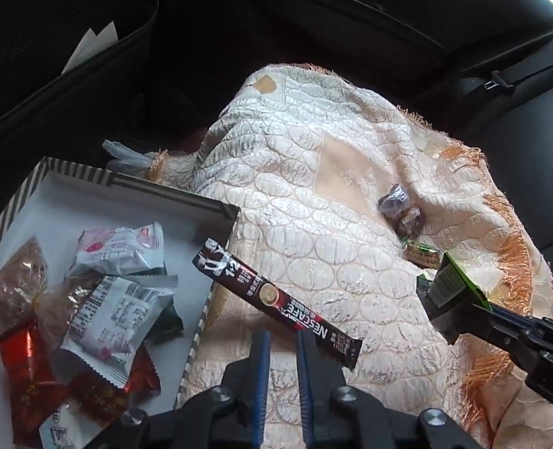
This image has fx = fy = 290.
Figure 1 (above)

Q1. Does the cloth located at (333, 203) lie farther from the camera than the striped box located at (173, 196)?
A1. Yes.

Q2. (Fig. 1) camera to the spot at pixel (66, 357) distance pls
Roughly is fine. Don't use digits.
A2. One hundred forty-three millimetres.

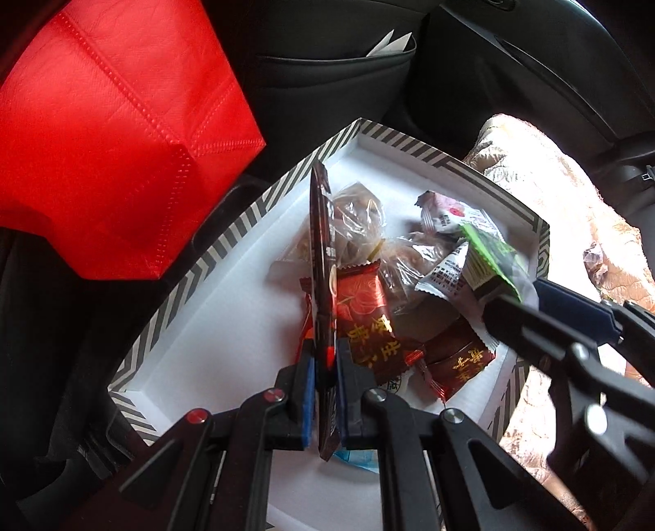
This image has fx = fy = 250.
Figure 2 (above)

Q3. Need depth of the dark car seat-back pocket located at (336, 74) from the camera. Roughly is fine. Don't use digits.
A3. One hundred seventy-seven millimetres.

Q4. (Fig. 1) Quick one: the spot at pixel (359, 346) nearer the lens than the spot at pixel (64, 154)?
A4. Yes.

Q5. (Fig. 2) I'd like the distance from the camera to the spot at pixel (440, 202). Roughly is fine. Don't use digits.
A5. One hundred sixty-nine millimetres.

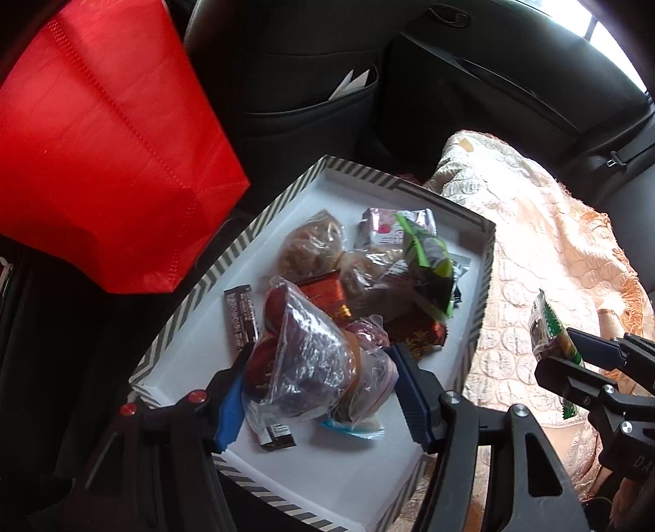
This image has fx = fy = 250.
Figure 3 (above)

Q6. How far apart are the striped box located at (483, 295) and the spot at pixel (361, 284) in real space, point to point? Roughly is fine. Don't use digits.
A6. One hundred fifteen millimetres.

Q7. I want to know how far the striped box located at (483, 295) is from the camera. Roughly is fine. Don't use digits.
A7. One hundred ninety-three millimetres.

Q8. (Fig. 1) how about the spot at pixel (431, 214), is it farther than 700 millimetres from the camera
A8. No.

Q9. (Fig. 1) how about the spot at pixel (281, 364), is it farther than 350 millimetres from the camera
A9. No.

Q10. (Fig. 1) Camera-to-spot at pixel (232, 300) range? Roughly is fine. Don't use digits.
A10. Two hundred seventeen millimetres.

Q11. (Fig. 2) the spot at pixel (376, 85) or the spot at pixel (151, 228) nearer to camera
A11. The spot at pixel (151, 228).

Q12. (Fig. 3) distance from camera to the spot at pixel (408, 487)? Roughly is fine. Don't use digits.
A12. One hundred twenty-four millimetres.

